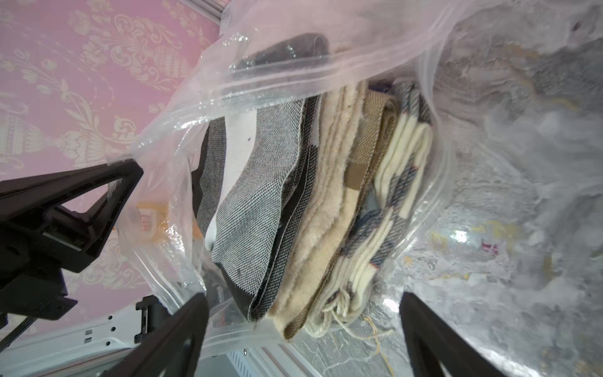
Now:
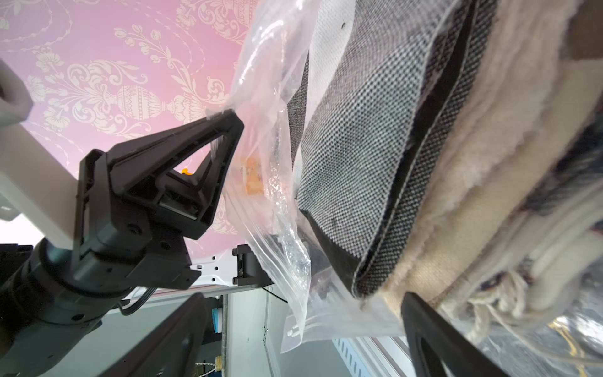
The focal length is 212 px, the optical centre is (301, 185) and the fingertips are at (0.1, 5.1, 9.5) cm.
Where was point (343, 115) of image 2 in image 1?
[244, 207]
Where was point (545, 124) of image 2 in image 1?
[341, 214]
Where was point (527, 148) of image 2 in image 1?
[335, 226]
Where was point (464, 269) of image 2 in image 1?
[313, 293]
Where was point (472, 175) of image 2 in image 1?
[314, 239]
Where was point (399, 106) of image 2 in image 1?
[273, 206]
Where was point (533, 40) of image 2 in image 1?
[334, 176]
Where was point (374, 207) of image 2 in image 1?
[263, 261]
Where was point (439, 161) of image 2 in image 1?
[297, 232]
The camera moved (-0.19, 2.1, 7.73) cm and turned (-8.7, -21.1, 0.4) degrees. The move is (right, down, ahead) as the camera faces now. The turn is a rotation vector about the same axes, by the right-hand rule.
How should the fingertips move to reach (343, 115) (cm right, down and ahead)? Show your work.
Same point in image 1: (244, 207)
Lens distortion: small, but non-square pixels can throw off triangulation
Depth ≈ 10.6 cm
Right of the camera ≈ 2.1 cm
Down from the camera ≈ -3.3 cm
From the fingertips = (right, down, depth) − fingertips = (2.1, -3.3, 10.6) − (0.1, 5.1, 9.5) = (2.0, -8.4, 1.1) cm
Would the fingertips close on that exact spot? no
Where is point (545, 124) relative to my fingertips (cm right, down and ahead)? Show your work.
Same point in image 1: (341, 214)
Lens distortion: small
With the camera's turn undone = (341, 214) rotated by (8.7, 21.1, -0.4) degrees = (432, 183)
Parallax in x = 432 − 545 = -113 px
Pixels from centre = 432 − 301 = 131 px
Depth = (focal length × move right − pixels from centre × move ahead) ÷ parallax = (212 × (-0.19) − 131 × 7.73) ÷ (-113) = (-40.28 − 1012.63) ÷ (-113) = -1052.91 ÷ (-113) = 9.3 cm
Right of the camera ≈ 10.8 cm
Down from the camera ≈ -2.5 cm
From the fingertips = (right, down, depth) − fingertips = (10.8, -2.5, 9.3) − (0.1, 5.1, 9.5) = (10.7, -7.6, -0.2) cm
Would the fingertips close on that exact spot? no
